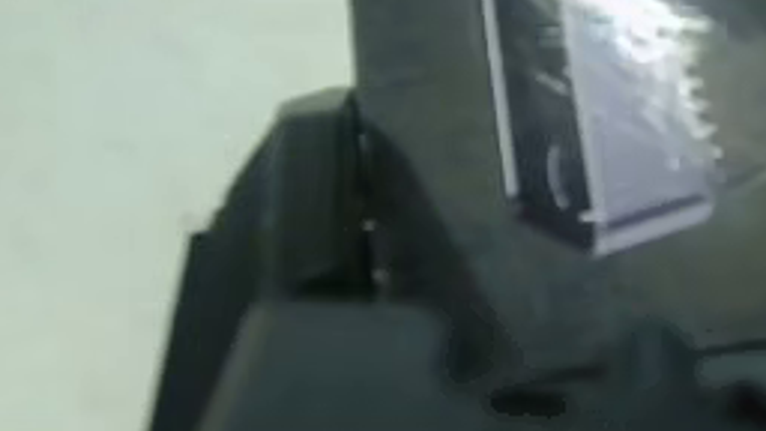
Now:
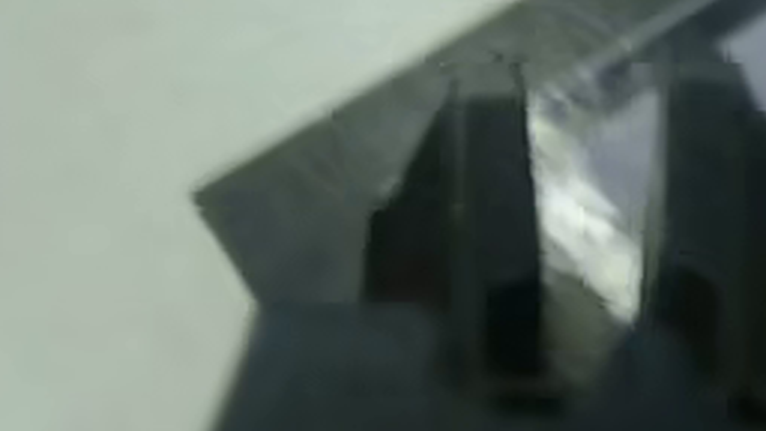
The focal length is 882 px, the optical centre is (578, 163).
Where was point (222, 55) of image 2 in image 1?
out of view
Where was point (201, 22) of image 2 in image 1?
out of view
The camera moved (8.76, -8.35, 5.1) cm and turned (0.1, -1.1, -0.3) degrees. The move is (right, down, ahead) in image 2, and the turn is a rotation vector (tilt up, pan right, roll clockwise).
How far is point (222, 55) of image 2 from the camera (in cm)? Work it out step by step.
Same point in image 1: out of view, so can't triangulate
Depth by eye ≈ 12.3 cm
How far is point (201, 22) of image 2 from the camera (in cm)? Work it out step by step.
Same point in image 1: out of view, so can't triangulate
Depth by eye ≈ 12.5 cm
